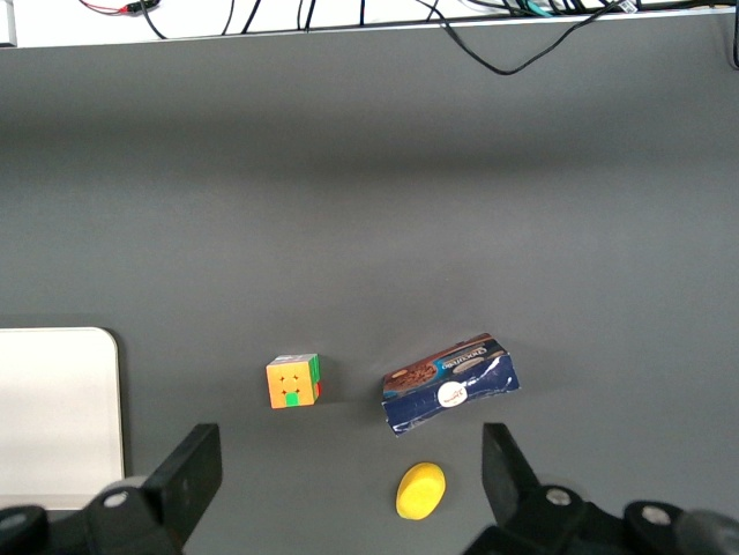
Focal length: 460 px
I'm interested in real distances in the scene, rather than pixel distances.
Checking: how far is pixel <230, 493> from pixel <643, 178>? roughly 0.718 m
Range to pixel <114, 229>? roughly 0.631 m
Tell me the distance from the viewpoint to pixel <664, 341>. roughly 0.625 m
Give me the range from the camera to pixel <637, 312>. roughly 0.622 m
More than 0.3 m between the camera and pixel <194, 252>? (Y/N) Y
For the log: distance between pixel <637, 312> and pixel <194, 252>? roughly 0.607 m
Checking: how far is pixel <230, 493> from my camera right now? roughly 0.661 m
